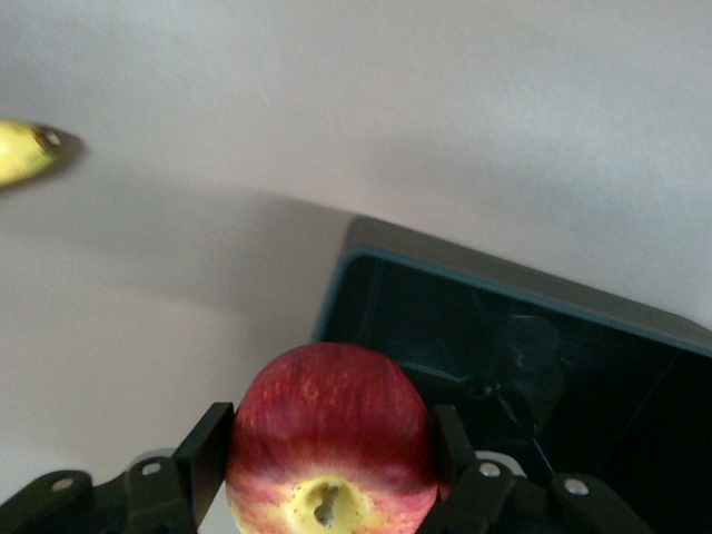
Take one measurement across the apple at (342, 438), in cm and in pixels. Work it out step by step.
Physical span ≈ 6.1 cm
Edge pixels: (233, 438), (431, 438)
Apparent span = 431 - 233 = 198 px
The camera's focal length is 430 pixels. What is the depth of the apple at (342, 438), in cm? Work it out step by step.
Distance = focal length · physical span / apparent span = 430 · 6.1 / 198 = 13.2 cm
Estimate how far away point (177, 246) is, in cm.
31.8
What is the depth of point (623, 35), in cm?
27.2
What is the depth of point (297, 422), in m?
0.124
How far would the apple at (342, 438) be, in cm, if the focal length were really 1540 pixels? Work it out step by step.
Distance = focal length · physical span / apparent span = 1540 · 6.1 / 198 = 47.4 cm
